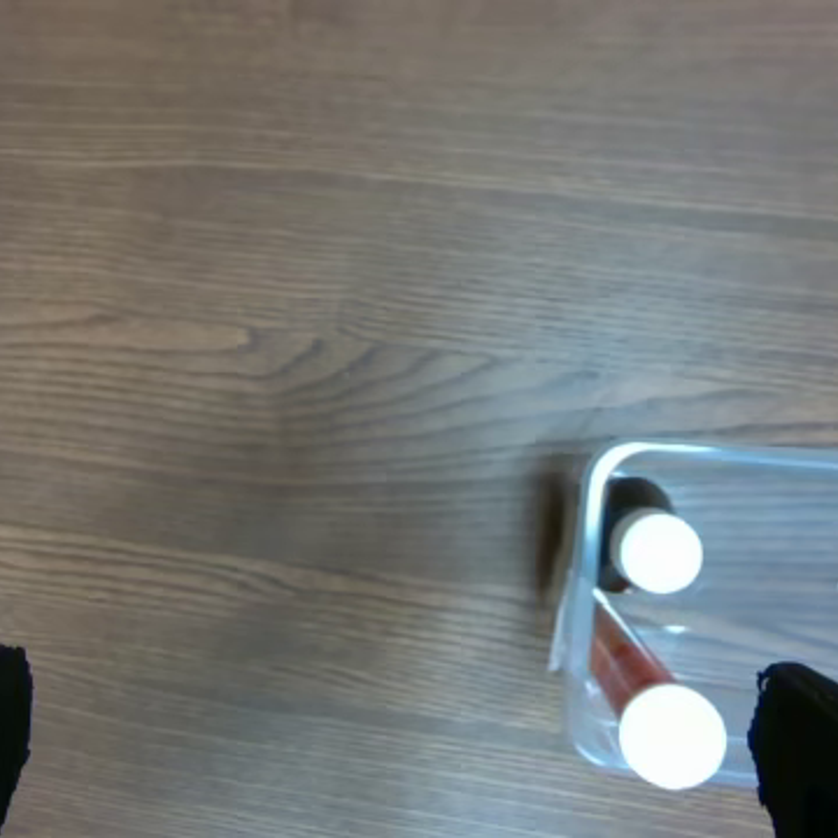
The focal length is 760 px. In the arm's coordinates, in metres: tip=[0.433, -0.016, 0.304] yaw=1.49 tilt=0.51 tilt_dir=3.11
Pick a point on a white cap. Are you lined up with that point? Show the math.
White cap: pixel (673, 734)
Going straight down, the gripper lands at: (405, 514)
Offset right in the image: about 0.093 m
Offset up in the image: about -0.064 m
Image right, in the arm's axes = (cos(yaw), sin(yaw)) = (cos(1.49), sin(1.49)) = (0.081, 0.997)
Image up, in the arm's axes = (-sin(yaw), cos(yaw)) = (-0.997, 0.081)
Move = offset right * image right + offset up * image up = 0.093 * (0.081, 0.997) + (-0.064) * (-0.997, 0.081) = (0.071, 0.088) m
New position = tip + move = (0.433, -0.016) + (0.071, 0.088) = (0.504, 0.072) m
Distance to move = sqrt(0.071^2 + 0.088^2) = 0.113 m
Lined up (within 0.02 m)? 0.113 >= 0.02, so no
